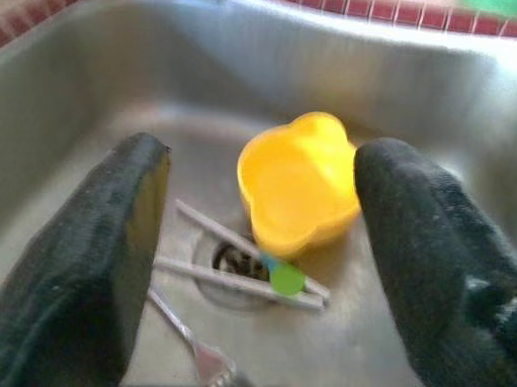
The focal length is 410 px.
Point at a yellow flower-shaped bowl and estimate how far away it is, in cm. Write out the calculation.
Position in the image: (300, 179)
Endpoints: (276, 127), (327, 244)
Size in the image = sqrt((327 - 276)**2 + (244 - 127)**2) = 128 px
True size ~ 10.6 cm
Distance = focal length * true size / size in the image = 410 * 10.6 / 128 = 34.0 cm
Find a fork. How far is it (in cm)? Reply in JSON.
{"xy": [197, 347], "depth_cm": 28.6}
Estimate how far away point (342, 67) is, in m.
0.33
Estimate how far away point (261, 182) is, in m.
0.32
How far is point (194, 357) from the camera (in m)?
0.28
